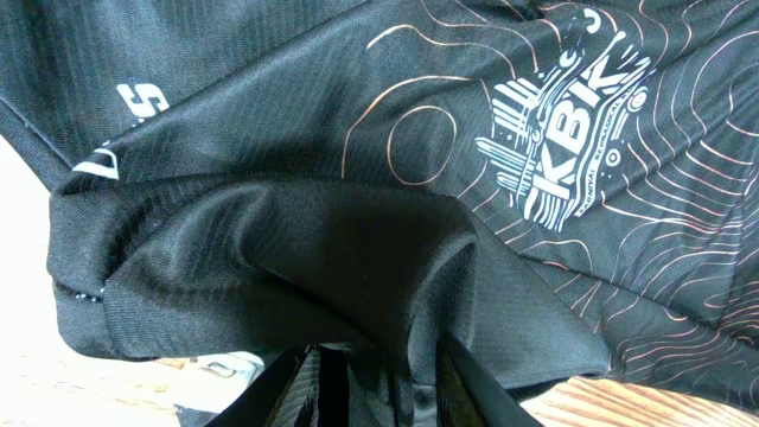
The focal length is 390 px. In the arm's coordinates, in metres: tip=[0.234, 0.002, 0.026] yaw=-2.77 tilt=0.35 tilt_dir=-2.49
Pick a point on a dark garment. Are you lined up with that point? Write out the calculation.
Dark garment: at (422, 167)
Spot straight below the gripper: (377, 350)
Gap right in the image ≈ 0.029 m
Gap up in the image ≈ 0.035 m
Image right, in the arm's axes = (cos(yaw), sin(yaw)) = (cos(-2.77), sin(-2.77)) = (-0.932, -0.363)
Image up, in the arm's axes = (-sin(yaw), cos(yaw)) = (0.363, -0.932)
Move = gap right × image right + gap up × image up = 0.029 × (-0.932, -0.363) + 0.035 × (0.363, -0.932) = (-0.014, -0.043) m
Target = tip + move = (0.234, 0.002) + (-0.014, -0.043) = (0.220, -0.041) m
Length of the move = √((-0.014)² + (-0.043)²) = 0.045 m
Lined up (within 0.02 m)? 0.045 ≥ 0.02, so no
